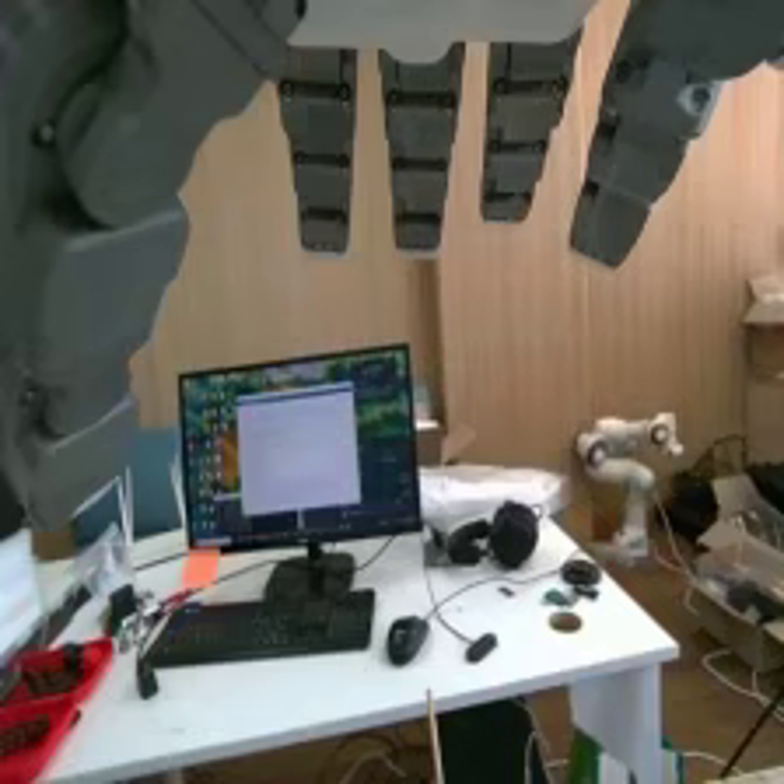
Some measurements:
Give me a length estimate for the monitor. About 53.6 cm.
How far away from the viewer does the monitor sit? About 108.7 cm.
